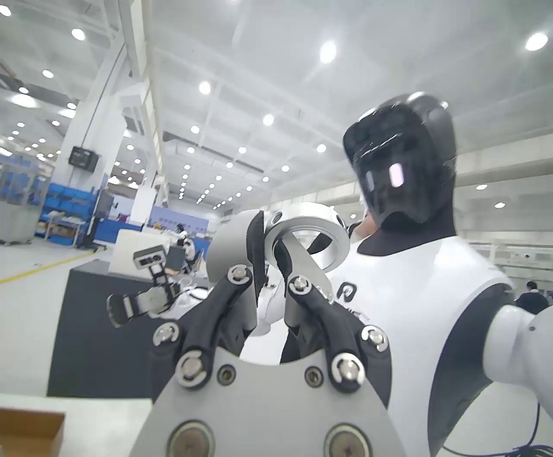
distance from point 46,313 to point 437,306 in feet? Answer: 11 ft
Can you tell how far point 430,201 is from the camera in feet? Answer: 1 ft
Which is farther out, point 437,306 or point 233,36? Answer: point 233,36
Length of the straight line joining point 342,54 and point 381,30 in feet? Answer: 3 ft
